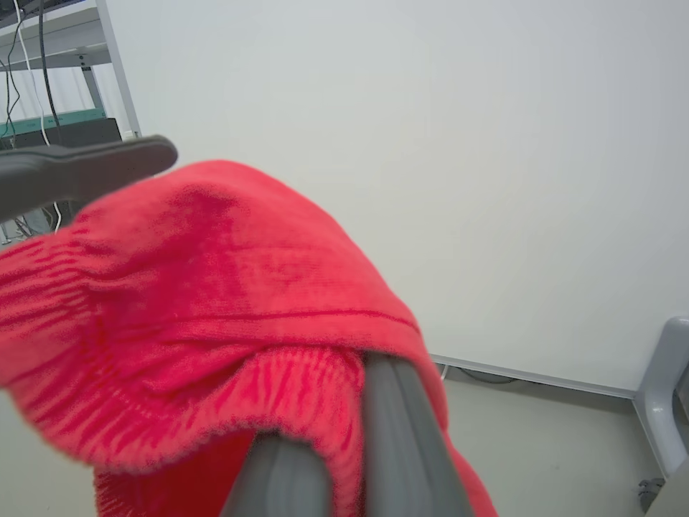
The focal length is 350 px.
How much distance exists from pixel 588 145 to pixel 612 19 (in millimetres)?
141

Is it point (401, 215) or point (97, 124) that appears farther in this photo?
point (97, 124)

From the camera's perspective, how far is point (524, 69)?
425 mm

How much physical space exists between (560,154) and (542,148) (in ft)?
0.081

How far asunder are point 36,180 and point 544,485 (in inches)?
27.62

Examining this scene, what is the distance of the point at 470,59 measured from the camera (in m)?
0.442

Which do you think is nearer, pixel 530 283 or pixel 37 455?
pixel 530 283

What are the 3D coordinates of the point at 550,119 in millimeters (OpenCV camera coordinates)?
(266, -180, 440)

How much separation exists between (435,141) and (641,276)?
356mm

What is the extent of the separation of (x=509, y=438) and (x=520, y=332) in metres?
0.192

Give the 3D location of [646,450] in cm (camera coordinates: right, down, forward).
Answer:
(51.0, 32.5, 55.8)

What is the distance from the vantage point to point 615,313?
0.523 meters

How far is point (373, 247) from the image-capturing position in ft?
2.043

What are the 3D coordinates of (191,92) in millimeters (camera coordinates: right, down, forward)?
(-270, -291, 614)

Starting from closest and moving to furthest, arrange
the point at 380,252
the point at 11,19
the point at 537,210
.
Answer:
the point at 537,210
the point at 380,252
the point at 11,19

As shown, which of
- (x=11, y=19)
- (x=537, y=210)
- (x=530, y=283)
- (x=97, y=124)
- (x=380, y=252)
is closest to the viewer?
(x=537, y=210)

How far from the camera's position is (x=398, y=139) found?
52.2cm

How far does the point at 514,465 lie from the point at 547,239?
375 millimetres

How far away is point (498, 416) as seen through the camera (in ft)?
2.122

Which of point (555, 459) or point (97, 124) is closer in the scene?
point (555, 459)

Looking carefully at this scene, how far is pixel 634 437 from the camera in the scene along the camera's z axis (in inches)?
22.88

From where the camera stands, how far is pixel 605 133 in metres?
0.425

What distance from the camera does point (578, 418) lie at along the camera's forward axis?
2.052 ft
